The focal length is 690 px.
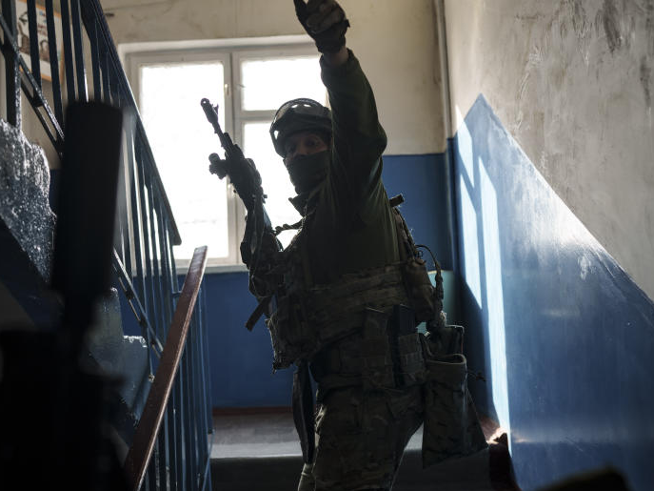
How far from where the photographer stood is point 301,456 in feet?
10.3

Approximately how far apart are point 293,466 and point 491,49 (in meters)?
2.22

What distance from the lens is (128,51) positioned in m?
5.01

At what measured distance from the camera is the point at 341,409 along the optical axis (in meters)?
1.88

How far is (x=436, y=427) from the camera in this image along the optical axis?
193cm

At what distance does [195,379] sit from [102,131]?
95.9 inches

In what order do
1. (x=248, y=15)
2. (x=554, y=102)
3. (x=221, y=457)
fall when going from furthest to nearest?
1. (x=248, y=15)
2. (x=221, y=457)
3. (x=554, y=102)

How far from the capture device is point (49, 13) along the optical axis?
188 centimetres

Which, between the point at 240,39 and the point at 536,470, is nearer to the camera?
the point at 536,470

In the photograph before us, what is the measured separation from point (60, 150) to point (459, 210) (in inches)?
122

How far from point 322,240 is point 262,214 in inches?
12.7

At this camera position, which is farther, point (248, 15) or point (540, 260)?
point (248, 15)

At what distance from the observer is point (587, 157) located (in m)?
2.19

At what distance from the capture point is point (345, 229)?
6.52ft

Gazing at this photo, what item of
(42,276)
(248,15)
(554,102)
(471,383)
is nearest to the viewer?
(42,276)

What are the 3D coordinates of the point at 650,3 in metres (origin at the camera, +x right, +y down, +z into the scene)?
(0.79, -0.59, 1.70)

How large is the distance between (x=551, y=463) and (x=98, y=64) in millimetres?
2152

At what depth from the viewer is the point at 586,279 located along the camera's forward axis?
2222 mm

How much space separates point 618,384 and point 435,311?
1.84 feet

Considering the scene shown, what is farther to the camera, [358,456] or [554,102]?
[554,102]

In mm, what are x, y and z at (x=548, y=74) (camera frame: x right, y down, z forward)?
(807, -620, 2537)

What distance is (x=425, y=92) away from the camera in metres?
4.84

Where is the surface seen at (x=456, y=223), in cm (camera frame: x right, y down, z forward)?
(84, -14, 454)
